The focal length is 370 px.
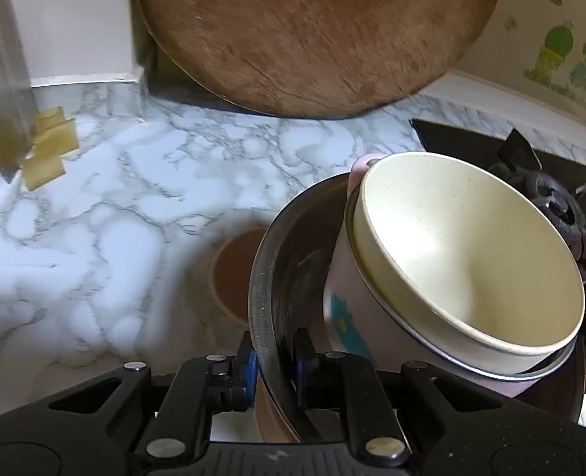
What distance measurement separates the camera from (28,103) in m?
0.309

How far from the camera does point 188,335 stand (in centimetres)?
25.6

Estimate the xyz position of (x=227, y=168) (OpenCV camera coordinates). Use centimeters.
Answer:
(-6.5, -7.0, 36.7)

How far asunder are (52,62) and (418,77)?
0.420m

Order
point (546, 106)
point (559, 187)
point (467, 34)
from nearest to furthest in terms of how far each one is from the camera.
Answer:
point (467, 34)
point (559, 187)
point (546, 106)

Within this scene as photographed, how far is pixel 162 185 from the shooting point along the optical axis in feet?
1.100

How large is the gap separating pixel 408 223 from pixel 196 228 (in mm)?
195

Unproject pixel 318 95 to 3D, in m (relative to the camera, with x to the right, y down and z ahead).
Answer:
(0.031, -0.166, 0.415)

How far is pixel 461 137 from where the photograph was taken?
504 mm

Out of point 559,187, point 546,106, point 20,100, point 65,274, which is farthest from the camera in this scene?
point 546,106

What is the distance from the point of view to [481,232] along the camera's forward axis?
0.180 m

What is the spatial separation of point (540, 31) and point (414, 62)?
13.02 inches

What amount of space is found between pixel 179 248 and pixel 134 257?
0.125ft

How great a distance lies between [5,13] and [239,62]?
25.2cm

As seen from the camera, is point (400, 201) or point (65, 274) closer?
point (400, 201)

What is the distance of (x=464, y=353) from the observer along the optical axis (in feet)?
0.353

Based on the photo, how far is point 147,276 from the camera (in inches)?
10.88

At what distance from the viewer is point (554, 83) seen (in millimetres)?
554

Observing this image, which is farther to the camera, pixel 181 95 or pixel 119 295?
pixel 181 95

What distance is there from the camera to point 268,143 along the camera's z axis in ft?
1.322

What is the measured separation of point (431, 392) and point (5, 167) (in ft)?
1.291

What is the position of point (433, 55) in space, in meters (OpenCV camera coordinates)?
(0.167, -0.216, 0.384)

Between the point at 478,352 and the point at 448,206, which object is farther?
the point at 448,206
